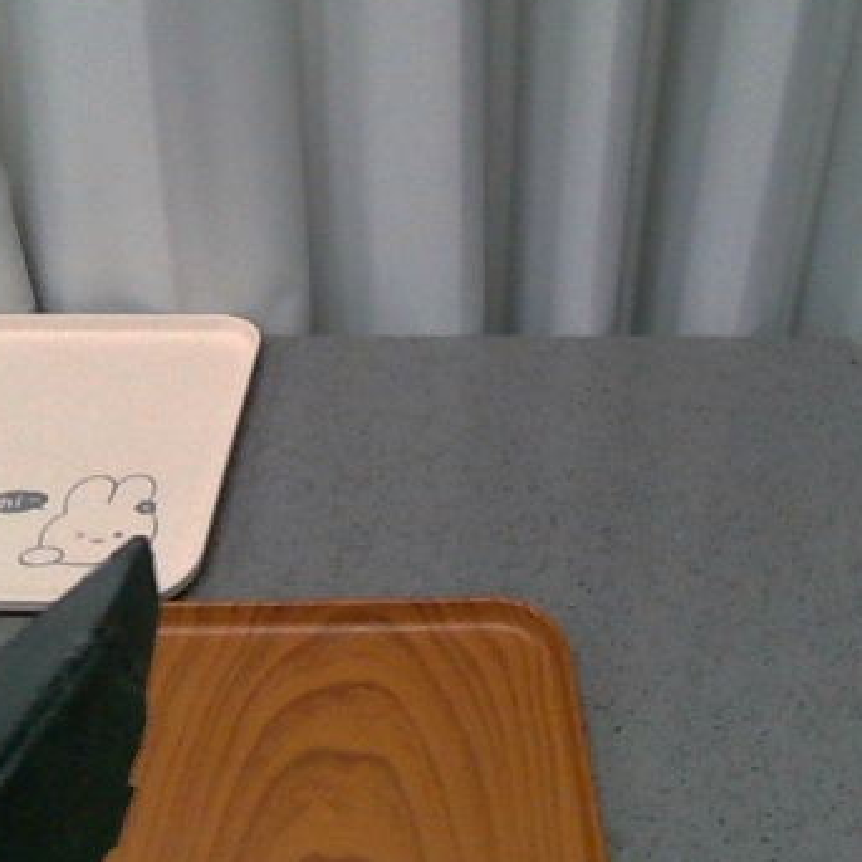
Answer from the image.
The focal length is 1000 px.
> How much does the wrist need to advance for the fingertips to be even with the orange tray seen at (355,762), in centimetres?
18.7
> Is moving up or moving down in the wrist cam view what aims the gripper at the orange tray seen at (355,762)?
down
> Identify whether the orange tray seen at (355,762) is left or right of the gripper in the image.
left
